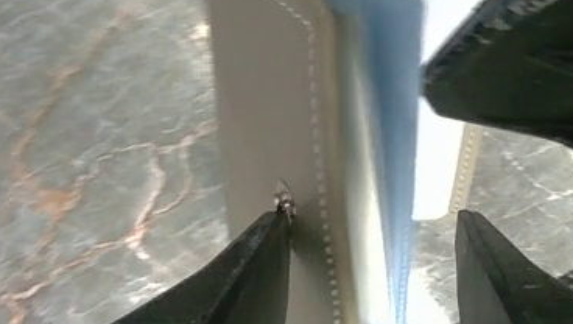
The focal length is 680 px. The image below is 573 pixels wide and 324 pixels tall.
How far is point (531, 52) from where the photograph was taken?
105 mm

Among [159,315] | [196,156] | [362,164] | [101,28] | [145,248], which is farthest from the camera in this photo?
[145,248]

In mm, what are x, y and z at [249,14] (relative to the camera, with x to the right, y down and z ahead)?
(-7, -32, 147)

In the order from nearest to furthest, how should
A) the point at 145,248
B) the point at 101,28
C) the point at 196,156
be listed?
1. the point at 101,28
2. the point at 196,156
3. the point at 145,248

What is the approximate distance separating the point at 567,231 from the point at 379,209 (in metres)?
0.141

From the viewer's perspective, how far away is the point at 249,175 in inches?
6.90

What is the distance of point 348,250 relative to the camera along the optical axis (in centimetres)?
13.0

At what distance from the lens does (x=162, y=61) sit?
19.1cm

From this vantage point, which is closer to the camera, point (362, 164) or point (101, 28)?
point (362, 164)

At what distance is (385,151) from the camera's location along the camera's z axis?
0.130 metres

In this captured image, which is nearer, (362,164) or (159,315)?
(159,315)

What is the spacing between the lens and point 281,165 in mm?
147

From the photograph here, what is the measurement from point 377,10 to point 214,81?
8.5cm

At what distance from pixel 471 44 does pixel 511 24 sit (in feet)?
0.035

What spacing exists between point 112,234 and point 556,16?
0.167 metres

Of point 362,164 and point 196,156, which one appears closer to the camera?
point 362,164

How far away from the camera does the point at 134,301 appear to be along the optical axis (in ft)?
0.802

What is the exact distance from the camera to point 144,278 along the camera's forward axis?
0.238 metres

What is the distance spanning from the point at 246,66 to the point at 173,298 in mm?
71

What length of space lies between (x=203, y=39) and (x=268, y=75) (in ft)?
0.168

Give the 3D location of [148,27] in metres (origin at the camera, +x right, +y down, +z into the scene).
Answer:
(-0.036, -0.036, 0.185)

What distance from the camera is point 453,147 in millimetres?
211

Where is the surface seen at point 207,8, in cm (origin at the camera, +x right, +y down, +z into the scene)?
(-2.0, -4.1, 18.2)
